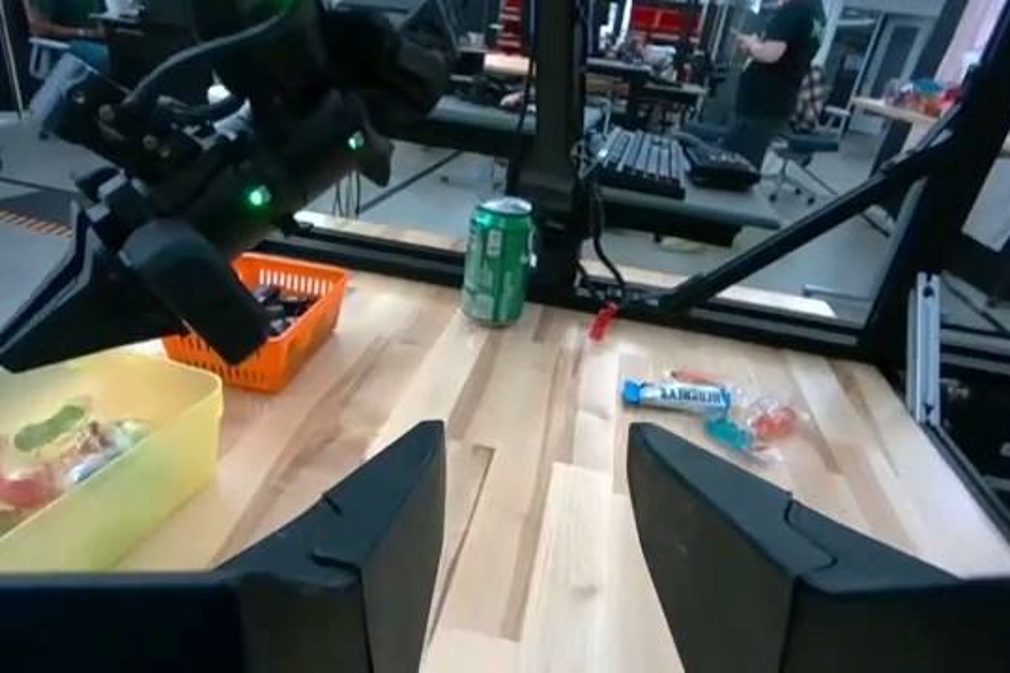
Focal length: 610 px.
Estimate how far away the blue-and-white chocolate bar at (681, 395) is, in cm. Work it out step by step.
Actual size ≈ 9.2 cm
Edges: (623, 389), (731, 401)
Apparent size = √((731 − 623)² + (401 − 389)²) = 109 px
Distance = focal length × actual size / apparent size = 610 × 9.2 / 109 = 51.5 cm
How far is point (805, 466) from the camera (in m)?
0.473
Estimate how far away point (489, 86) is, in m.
1.122
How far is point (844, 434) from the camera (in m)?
0.521
